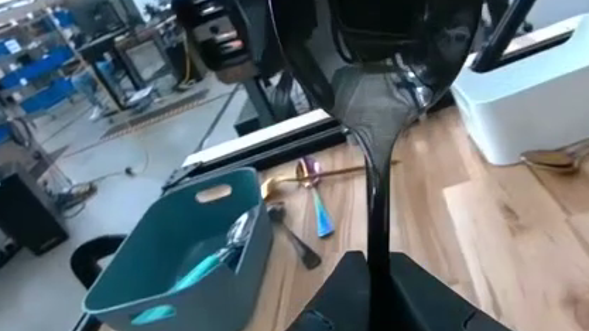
Okay, the surface at (76, 176) versus the surface at (410, 36): which one's closer to the camera?

the surface at (410, 36)

How far is the surface at (0, 260) located from the surface at (76, 99)?

2.180 m

Depth reading at the surface at (486, 260)?

0.367 m

How much farther away does the surface at (0, 260) sit than the surface at (324, 34)?

3.537 m

Estimate how far the surface at (410, 36) lies from the surface at (76, 176) in the physical scene.

4.934 m

Ranking the surface at (76, 99) and the surface at (397, 246) by distance from the camera, which comes out farther?

the surface at (76, 99)

